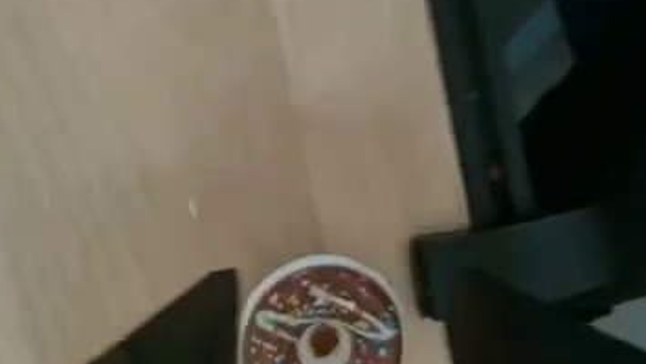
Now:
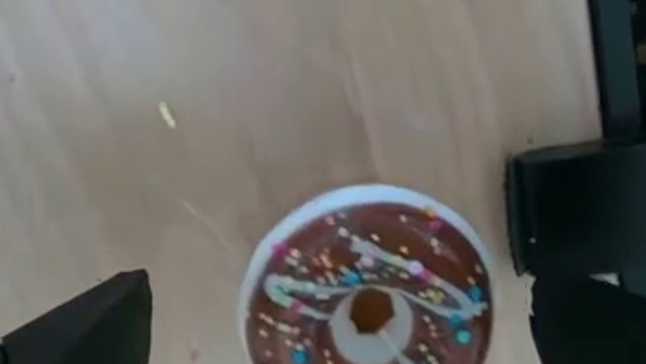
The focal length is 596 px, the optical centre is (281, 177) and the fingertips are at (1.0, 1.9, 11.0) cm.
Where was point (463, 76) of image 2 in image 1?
[380, 186]
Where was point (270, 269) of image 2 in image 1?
[259, 306]
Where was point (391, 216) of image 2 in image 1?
[336, 273]
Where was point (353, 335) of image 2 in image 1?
[312, 356]
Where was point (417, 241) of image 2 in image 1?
[352, 289]
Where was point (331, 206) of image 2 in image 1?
[298, 267]
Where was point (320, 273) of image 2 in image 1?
[291, 308]
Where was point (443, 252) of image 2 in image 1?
[369, 296]
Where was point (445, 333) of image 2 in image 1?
[371, 350]
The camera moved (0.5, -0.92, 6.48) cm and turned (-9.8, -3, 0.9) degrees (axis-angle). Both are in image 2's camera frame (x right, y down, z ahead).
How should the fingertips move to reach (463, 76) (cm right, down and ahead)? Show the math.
Match in image 1: (380, 186)
Lens distortion: small
With the camera's turn undone = (380, 186) rotated by (9.8, 3, -0.9) degrees = (413, 81)
Parallax in x = 413 - 463 = -50 px
Pixels from centre = 413 - 281 = 132 px
Depth = (focal length * move right - pixels from centre * move ahead) / parallax = (596 * 0.5 - 132 * 6.48) / (-50) = (298 - 855.36) / (-50) = -557.36 / (-50) = 11.1 cm
Right of the camera = (x - centre x) * depth / focal length = (463 - 281) * 11.1 / 596 = 3.4 cm
Down from the camera = (y - centre y) * depth / focal length = (76 - 177) * 11.1 / 596 = -1.9 cm
Offset = (right, down, depth) - fingertips = (3.4, -1.9, 11.1) - (1.0, 1.9, 11.0) = (2.4, -3.8, 0.1) cm
Would the fingertips close on that exact spot? no
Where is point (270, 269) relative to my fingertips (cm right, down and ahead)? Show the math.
Match in image 1: (259, 306)
Lens distortion: small
With the camera's turn undone = (259, 306) rotated by (9.8, 3, -0.9) degrees = (292, 202)
Parallax in y = 202 - 269 = -67 px
Pixels from centre = 202 - 177 = 25 px
Depth = (focal length * move down - pixels from centre * move ahead) / parallax = (596 * (-0.92) - 25 * 6.48) / (-67) = (-548.32 - 162) / (-67) = -710.32 / (-67) = 10.6 cm
Right of the camera = (x - centre x) * depth / focal length = (270 - 281) * 10.6 / 596 = -0.2 cm
Down from the camera = (y - centre y) * depth / focal length = (269 - 177) * 10.6 / 596 = 1.6 cm
Offset = (right, down, depth) - fingertips = (-0.2, 1.6, 10.6) - (1.0, 1.9, 11.0) = (-1.2, -0.3, -0.4) cm
Would the fingertips close on that exact spot? yes
